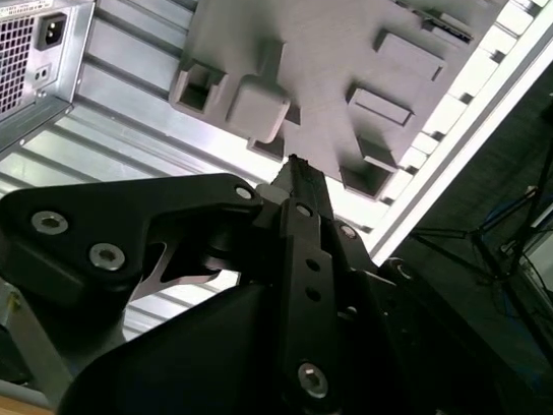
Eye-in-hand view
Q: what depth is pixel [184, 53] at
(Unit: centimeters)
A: About 33.7 cm from the camera.
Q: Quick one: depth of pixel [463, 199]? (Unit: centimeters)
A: Roughly 136.2 cm from the viewpoint.
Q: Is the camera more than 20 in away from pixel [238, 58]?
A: no
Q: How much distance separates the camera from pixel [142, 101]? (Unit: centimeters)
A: That's 36.4 cm.
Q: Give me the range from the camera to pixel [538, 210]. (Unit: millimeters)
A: 1151 mm.
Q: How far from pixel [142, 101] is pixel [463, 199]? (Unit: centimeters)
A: It comes to 125.2 cm.
